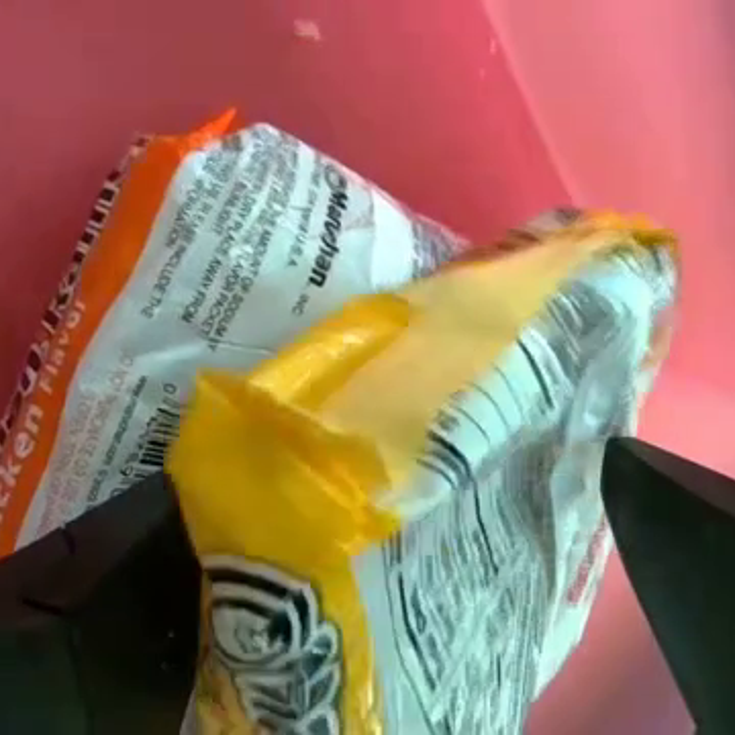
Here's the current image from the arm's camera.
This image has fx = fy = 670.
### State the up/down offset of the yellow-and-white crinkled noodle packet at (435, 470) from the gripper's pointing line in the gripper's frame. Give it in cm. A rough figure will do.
2 cm up

